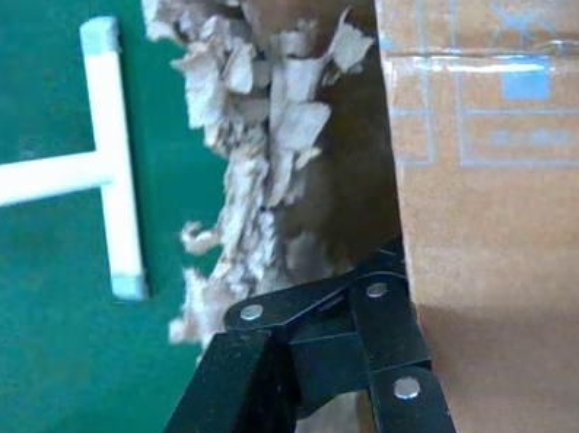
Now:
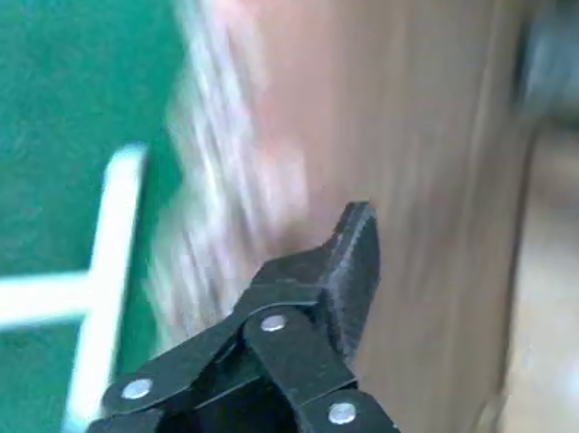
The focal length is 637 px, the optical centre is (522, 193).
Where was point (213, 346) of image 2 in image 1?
on the gripper
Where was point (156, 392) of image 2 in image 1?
on the gripper
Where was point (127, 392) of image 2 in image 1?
on the gripper
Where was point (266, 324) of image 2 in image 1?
on the gripper
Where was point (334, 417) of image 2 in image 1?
on the gripper
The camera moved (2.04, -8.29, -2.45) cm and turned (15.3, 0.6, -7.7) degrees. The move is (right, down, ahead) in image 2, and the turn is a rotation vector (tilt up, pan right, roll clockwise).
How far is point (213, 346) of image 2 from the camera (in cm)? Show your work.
Same point in image 1: it moves with the camera, so can't triangulate
Depth: about 10.6 cm
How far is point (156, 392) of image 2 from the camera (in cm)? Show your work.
Same point in image 1: it moves with the camera, so can't triangulate
Depth: about 9.6 cm
